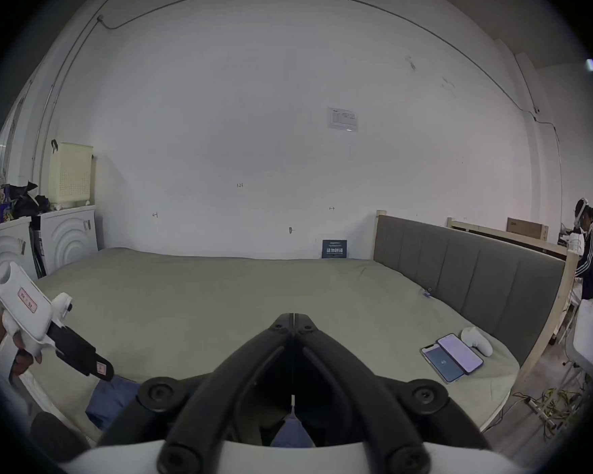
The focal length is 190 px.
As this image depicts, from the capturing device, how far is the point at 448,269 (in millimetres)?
585

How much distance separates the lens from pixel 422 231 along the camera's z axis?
779 mm

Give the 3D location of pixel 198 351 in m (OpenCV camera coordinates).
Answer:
(-0.255, 0.299, 0.401)

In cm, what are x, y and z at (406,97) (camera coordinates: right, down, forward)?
(91.8, -115.8, 113.7)

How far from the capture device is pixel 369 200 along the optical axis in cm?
127.9

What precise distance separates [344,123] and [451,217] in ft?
4.222

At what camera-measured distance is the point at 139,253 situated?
1.057m

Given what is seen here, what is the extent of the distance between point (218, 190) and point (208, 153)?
0.263 m

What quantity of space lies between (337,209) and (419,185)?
29.07 inches

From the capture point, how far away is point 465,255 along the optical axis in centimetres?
51.6

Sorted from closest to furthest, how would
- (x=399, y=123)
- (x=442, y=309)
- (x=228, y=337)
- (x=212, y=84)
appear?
(x=228, y=337), (x=442, y=309), (x=212, y=84), (x=399, y=123)

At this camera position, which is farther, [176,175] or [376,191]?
[376,191]

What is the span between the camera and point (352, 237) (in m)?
1.318

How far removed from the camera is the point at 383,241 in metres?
1.140

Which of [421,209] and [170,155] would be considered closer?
[170,155]

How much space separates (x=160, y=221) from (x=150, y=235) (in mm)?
145

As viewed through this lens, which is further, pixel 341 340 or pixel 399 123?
pixel 399 123

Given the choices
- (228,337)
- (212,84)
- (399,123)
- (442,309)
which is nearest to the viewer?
(228,337)

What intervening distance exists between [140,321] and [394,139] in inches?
69.99

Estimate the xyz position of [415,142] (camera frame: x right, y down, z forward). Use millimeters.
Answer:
(956, -750, 1227)

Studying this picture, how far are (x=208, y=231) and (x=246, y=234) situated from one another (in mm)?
258

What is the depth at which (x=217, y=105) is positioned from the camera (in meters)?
1.035

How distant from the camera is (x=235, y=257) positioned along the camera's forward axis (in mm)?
1222
